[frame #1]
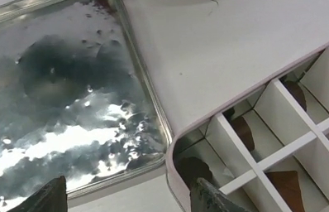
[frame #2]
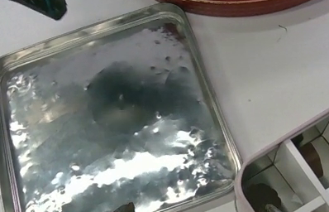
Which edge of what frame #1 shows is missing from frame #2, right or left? right
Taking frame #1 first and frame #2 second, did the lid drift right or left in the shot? right
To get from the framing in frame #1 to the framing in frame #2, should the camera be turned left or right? left
